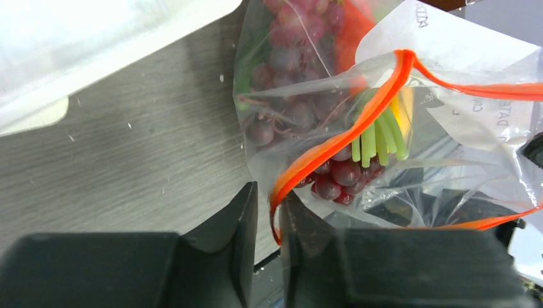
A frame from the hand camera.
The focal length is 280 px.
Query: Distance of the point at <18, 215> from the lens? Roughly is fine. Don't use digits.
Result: One hundred sixty-five millimetres
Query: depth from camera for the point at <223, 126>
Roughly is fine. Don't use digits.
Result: Two hundred thirty-nine millimetres
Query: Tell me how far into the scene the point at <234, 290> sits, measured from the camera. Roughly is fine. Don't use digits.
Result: Sixty-two millimetres
